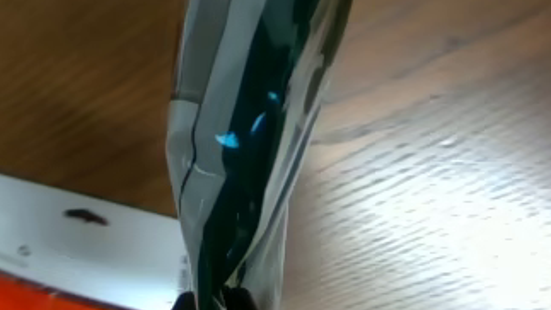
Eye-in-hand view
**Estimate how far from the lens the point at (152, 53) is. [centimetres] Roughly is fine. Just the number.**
27

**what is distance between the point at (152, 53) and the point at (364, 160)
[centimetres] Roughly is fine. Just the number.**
12

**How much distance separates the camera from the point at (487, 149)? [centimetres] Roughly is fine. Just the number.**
26

